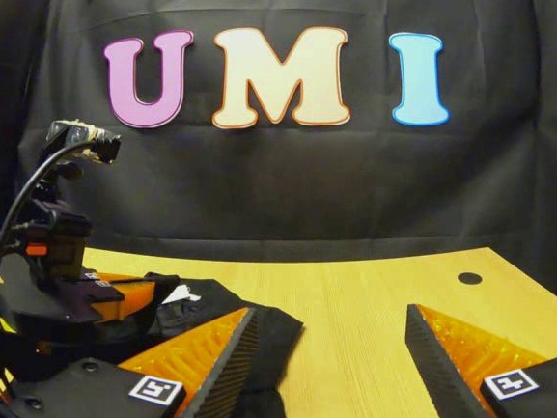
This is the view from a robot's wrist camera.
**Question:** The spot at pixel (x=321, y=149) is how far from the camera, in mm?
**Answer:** 803 millimetres

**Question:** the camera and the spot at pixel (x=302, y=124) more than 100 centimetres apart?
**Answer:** no

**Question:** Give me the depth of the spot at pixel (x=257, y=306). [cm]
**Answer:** 49.1 centimetres

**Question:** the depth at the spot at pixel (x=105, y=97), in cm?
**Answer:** 77.6 centimetres

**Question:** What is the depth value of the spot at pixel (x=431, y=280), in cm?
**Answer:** 53.9 centimetres

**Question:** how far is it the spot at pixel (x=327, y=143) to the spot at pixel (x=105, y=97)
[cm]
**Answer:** 66.2 centimetres

